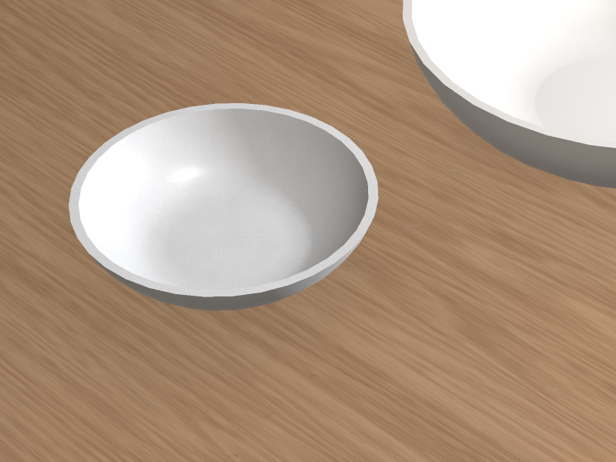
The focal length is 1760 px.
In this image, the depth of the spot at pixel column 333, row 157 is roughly 55.7cm.
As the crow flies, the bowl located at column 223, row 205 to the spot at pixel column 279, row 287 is 6.8cm.
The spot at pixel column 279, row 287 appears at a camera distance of 50.2cm.
